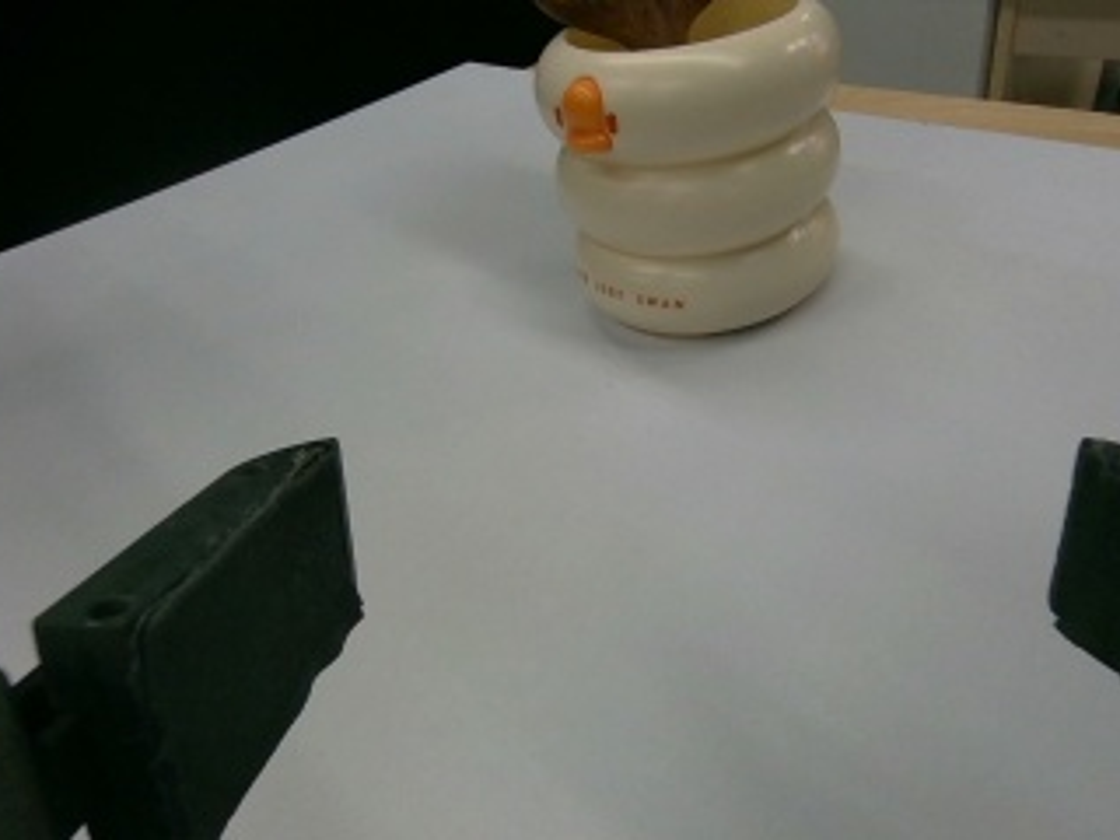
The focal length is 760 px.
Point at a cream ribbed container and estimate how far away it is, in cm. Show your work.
Location: (691, 127)
Edges: (683, 47), (737, 328)
Span in the image = sqrt((737 - 683)^2 + (328 - 47)^2) = 286 px
Actual span: about 9.3 cm
Distance = focal length * actual span / span in the image = 760 * 9.3 / 286 = 24.7 cm
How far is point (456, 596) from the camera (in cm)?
20.5
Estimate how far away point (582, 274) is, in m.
0.286
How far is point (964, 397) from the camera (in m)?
0.235
